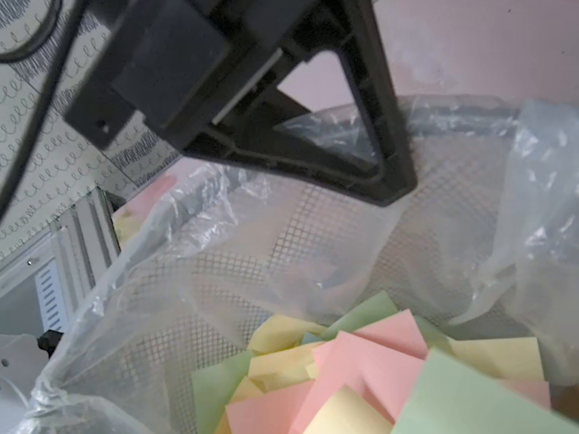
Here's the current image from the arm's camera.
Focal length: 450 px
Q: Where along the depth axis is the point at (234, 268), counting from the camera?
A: 19.1 centimeters
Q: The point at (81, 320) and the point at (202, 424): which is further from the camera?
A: the point at (202, 424)
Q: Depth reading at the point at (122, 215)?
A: 55.7 centimeters
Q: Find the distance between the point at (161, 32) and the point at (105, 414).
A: 13.7 centimeters
